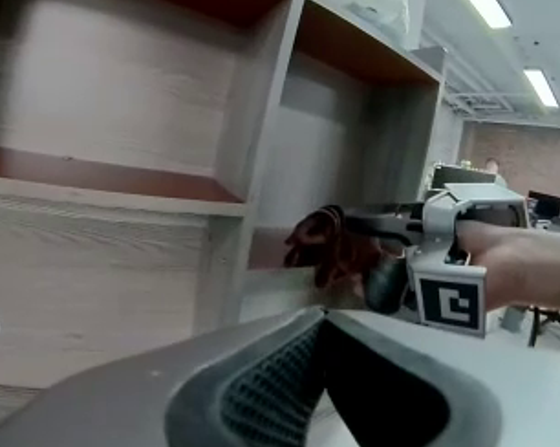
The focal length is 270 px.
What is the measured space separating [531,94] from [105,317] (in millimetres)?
5044

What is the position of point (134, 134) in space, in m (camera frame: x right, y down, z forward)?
(-0.172, -0.098, 0.298)

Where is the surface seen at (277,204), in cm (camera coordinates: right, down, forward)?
(-0.4, -2.9, 42.0)

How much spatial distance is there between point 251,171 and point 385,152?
0.272 meters

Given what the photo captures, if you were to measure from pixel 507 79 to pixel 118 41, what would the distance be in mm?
4593

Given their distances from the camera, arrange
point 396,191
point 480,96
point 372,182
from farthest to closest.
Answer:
point 480,96, point 372,182, point 396,191

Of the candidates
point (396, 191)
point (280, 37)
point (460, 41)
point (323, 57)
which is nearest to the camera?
point (280, 37)

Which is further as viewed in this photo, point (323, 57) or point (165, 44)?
point (323, 57)

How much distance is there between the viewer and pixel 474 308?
0.169 m

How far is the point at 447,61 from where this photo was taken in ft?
1.059

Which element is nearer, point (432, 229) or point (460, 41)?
point (432, 229)

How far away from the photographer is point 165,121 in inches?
12.13

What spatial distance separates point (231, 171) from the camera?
0.954 ft

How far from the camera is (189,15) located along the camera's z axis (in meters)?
0.274

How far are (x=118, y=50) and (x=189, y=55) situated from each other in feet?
0.276

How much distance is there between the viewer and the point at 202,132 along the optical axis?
1.086 ft

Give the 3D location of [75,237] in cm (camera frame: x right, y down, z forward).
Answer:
(-24.4, 2.4, 30.2)

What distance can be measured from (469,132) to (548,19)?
3.079 meters

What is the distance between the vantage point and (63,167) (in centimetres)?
22.9

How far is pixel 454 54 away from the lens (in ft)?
8.925

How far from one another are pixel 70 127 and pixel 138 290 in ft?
0.710

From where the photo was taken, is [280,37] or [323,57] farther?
[323,57]

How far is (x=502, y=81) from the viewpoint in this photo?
2.915 meters
